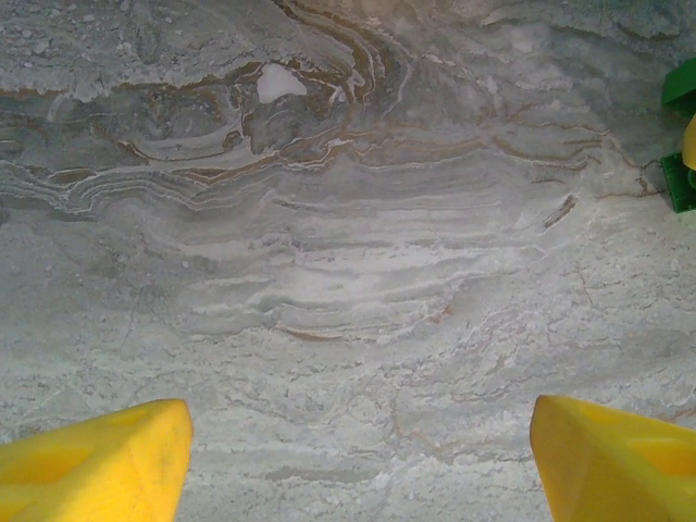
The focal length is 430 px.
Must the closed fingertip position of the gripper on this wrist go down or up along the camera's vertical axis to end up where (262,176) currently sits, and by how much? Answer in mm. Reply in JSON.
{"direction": "up", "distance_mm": 72}

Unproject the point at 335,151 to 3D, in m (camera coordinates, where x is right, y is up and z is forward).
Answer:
(-0.008, 0.050, 0.193)

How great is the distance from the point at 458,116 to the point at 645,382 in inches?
6.33

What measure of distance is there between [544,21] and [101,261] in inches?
9.58

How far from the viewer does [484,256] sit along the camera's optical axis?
20.1 centimetres

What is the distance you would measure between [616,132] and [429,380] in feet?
0.536

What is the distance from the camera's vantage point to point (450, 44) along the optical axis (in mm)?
210

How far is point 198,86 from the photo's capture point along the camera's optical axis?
0.605ft

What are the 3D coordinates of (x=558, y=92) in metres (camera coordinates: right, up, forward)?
(0.106, 0.087, 0.219)

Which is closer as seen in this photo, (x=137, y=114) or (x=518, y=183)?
(x=137, y=114)

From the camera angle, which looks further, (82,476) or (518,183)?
(518,183)

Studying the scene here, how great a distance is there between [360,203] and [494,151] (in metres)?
0.073

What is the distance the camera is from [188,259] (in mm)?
176

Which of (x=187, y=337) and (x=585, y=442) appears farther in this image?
(x=187, y=337)

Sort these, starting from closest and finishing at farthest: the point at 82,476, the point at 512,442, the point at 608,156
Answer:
the point at 82,476
the point at 512,442
the point at 608,156

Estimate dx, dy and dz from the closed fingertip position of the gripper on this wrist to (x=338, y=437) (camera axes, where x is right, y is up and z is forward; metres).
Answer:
(-0.007, -0.039, 0.087)

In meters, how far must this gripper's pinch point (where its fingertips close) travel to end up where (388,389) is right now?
0.096

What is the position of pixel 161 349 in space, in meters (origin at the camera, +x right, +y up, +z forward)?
(-0.077, -0.035, 0.171)

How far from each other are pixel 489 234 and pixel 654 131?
115 mm

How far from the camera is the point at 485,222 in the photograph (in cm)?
20.3

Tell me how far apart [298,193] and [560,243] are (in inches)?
5.11

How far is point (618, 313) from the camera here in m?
0.211

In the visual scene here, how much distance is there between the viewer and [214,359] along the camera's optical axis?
17.4 centimetres

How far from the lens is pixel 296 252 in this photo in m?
0.185

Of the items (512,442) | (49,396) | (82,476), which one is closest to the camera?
(82,476)

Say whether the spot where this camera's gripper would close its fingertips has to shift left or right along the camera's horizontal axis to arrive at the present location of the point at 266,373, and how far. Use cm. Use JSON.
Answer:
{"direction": "left", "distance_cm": 3.7}

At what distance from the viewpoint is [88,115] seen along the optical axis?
175mm
